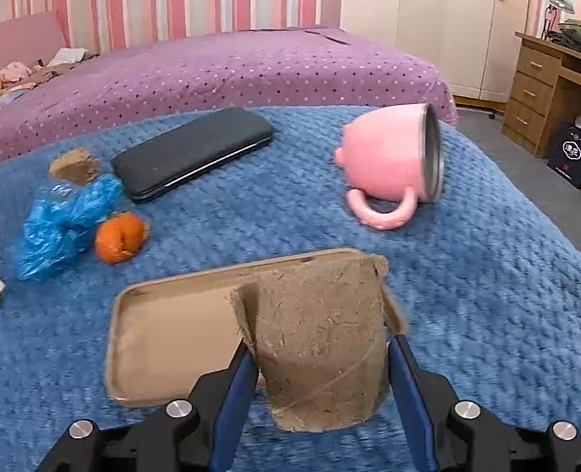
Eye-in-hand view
Range to pixel (90, 80)? -> 99 cm
Range to pixel (374, 78)? -> 87 cm
Range to pixel (133, 150)? -> 30 cm
Range to pixel (459, 350)? -> 15 cm
Range to pixel (164, 46)? -> 154 cm
Range to pixel (386, 159)? -> 23 cm
So how far away from us is pixel (422, 25) in this picture? -> 195 cm
What is the direct line distance between pixel (374, 78) and pixel (386, 159)? -> 78 cm
